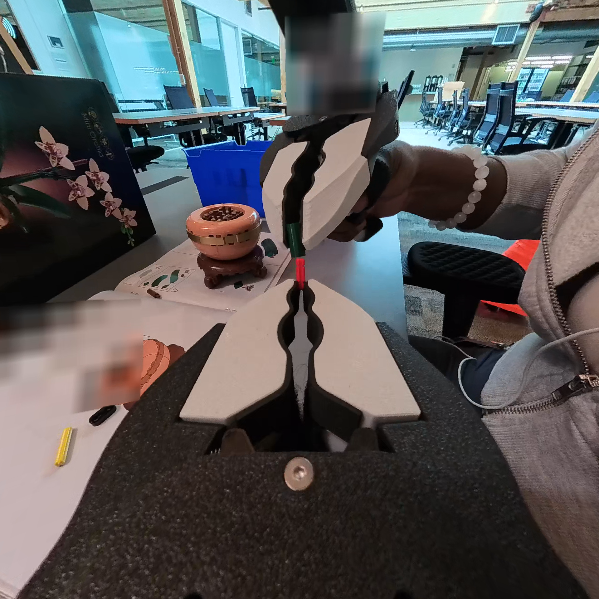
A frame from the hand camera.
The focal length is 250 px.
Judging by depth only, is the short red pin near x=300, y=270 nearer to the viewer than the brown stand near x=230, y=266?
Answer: yep
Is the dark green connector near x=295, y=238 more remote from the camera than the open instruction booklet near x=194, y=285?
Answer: nope
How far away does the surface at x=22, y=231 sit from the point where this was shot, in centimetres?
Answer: 24.4
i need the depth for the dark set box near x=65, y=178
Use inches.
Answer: 10.7
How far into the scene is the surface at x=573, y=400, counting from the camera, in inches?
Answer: 6.3
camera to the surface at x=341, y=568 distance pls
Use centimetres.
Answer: 3.9
